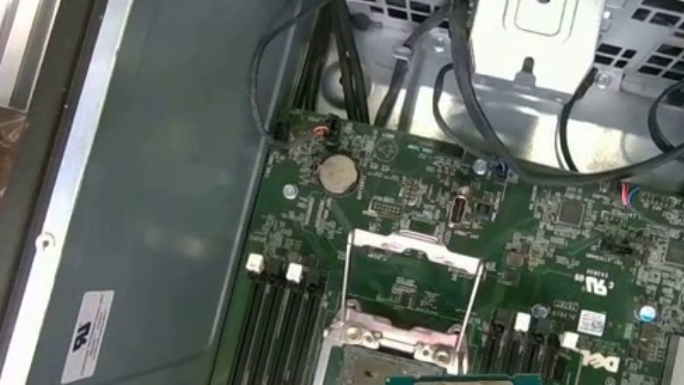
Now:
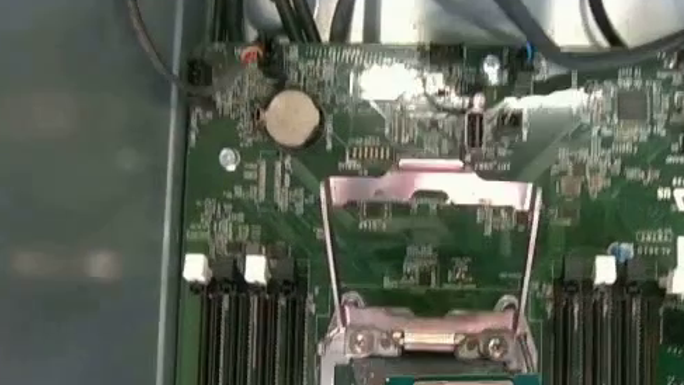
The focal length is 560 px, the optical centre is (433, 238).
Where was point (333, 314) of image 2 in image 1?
[338, 311]
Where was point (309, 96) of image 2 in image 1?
[353, 160]
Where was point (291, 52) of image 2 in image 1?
[347, 126]
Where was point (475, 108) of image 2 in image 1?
[461, 195]
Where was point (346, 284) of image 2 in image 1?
[351, 293]
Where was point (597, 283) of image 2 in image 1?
[516, 329]
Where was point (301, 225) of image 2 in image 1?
[329, 246]
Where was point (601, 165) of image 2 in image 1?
[541, 249]
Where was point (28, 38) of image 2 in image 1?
[200, 121]
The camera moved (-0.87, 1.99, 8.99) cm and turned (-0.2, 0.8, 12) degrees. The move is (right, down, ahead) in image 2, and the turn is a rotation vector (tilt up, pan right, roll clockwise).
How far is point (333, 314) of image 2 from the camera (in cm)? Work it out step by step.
In image 1: (338, 311)
Lens distortion: small
Without the rotation = (338, 311) rotated by (0.2, -0.8, -12) degrees = (347, 328)
Disparity in x = 347 - 333 = 14 px
Pixels from centre = 347 - 433 = -86 px
Depth = (focal length * move right - pixels from centre * move ahead) / disparity = (560 * (-0.87) - (-86) * 8.99) / 14 = (-487.2 - (-773.14)) / 14 = 285.94 / 14 = 20.4 cm
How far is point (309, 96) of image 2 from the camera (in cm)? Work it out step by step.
In image 1: (353, 160)
Lens distortion: small
Without the rotation = (353, 160) rotated by (0.2, -0.8, -12) degrees = (330, 177)
Disparity in y = 177 - 96 = 81 px
Pixels from centre = 177 - 238 = -61 px
Depth = (focal length * move down - pixels from centre * move ahead) / disparity = (560 * 1.99 - (-61) * 8.99) / 81 = (1114.4 - (-548.39)) / 81 = 1662.79 / 81 = 20.5 cm
